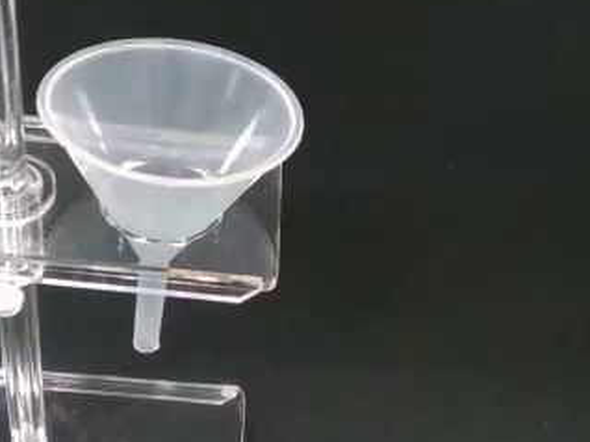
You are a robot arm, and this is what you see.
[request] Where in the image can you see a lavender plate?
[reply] I can't tell, because I don't see any lavender plate.
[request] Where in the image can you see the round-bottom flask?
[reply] No round-bottom flask in view, so I can't say.
